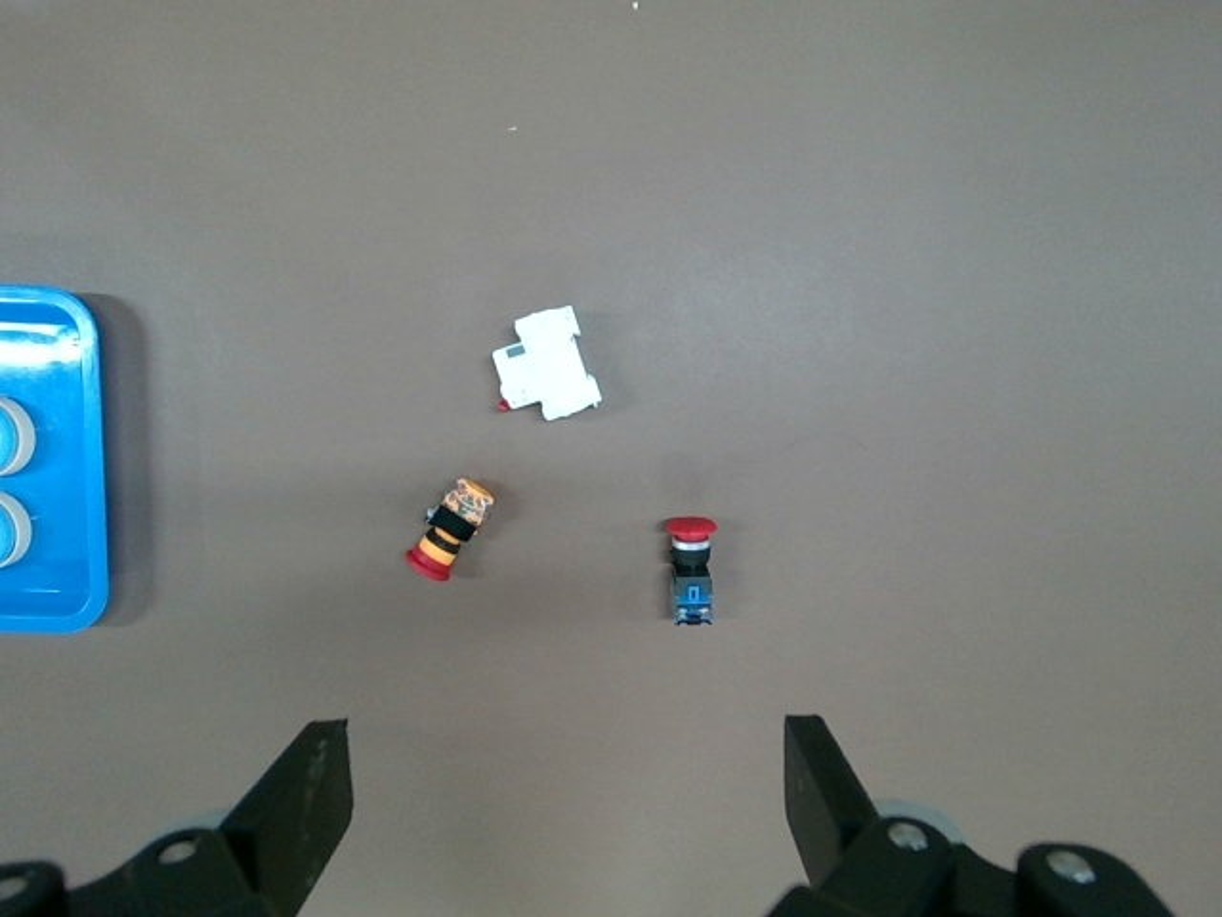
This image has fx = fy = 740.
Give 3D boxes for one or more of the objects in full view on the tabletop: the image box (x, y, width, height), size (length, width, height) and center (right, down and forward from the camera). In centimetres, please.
- blue toy figure: [666, 516, 52, 109], [7.9, 3.2, 3.5], [6.2, 8.4, 57.2] cm

